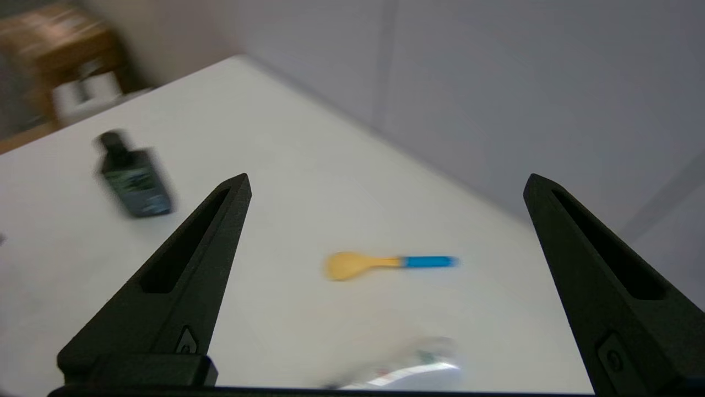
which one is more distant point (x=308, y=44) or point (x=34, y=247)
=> point (x=308, y=44)
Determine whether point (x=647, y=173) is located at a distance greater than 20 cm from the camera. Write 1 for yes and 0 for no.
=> 1
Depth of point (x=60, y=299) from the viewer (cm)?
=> 45.0 cm
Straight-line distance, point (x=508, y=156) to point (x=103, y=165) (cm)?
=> 54.7 cm
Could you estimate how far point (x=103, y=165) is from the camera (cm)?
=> 46.4 cm
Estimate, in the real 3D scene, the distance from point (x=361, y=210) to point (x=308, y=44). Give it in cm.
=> 33.9 cm
